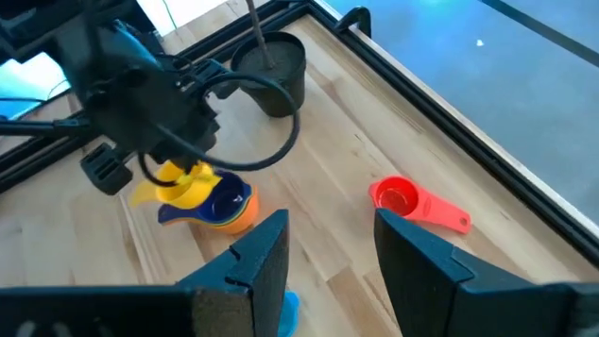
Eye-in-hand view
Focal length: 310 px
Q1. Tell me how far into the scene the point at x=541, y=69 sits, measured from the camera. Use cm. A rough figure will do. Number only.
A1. 146

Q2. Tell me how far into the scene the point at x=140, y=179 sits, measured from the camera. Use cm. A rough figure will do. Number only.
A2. 54

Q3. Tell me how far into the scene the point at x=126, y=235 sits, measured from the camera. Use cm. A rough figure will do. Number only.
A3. 49

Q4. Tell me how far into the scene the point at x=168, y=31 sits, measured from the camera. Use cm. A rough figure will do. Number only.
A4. 72

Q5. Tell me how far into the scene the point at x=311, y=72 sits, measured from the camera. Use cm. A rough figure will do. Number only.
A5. 58

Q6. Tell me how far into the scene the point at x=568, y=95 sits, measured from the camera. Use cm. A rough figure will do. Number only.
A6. 137

